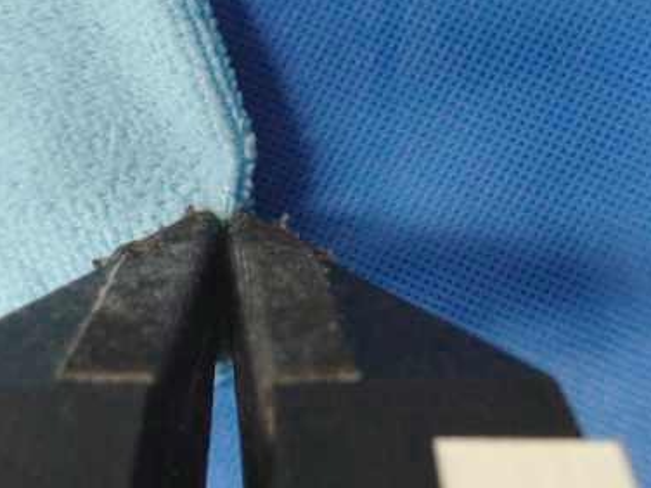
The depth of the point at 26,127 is 161 mm.
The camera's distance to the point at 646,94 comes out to 152 mm.
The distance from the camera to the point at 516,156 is 152 mm.
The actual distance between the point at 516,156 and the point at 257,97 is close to 37 mm.
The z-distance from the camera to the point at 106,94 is 161 mm.
